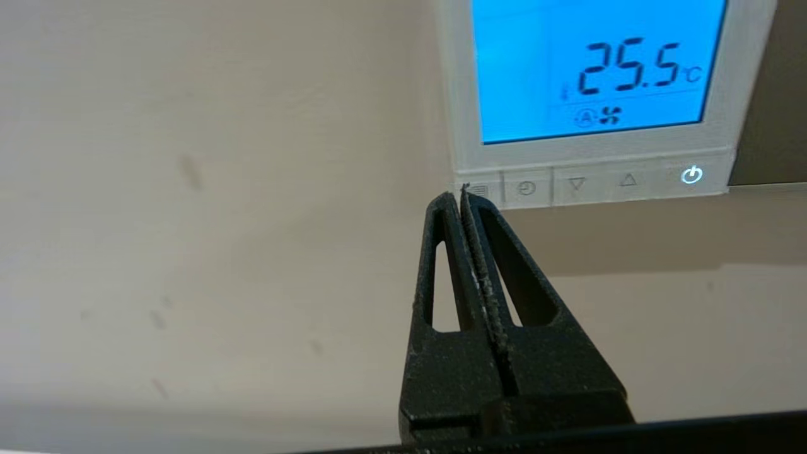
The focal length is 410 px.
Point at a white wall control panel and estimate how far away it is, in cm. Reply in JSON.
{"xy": [592, 150], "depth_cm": 12.1}
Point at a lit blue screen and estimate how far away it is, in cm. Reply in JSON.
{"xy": [536, 82], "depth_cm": 11.4}
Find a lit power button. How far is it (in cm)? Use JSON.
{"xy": [692, 174], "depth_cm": 11.9}
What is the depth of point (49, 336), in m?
0.238
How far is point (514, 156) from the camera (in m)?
0.125
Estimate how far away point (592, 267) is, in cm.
15.8
